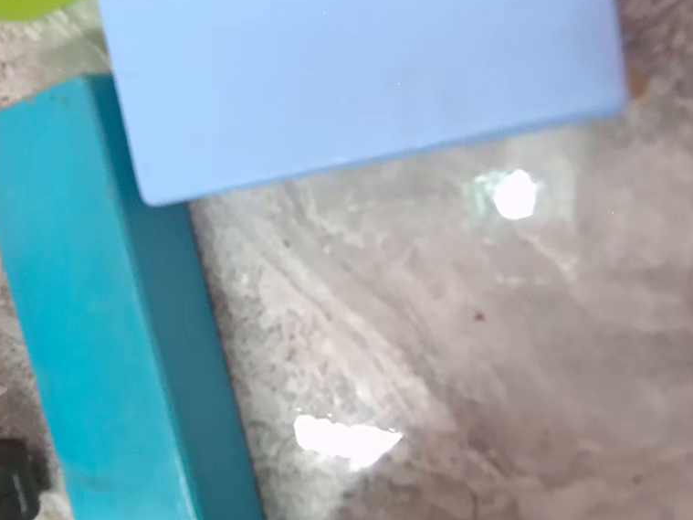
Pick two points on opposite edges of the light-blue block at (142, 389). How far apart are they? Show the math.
Actual size ≈ 3.2 cm
Edge pixels: (45, 416), (226, 366)
Size in the image = √((226 − 45)² + (416 − 366)²) = 188 px
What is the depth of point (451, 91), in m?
0.062
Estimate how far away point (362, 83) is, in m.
0.066
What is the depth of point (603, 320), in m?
0.074
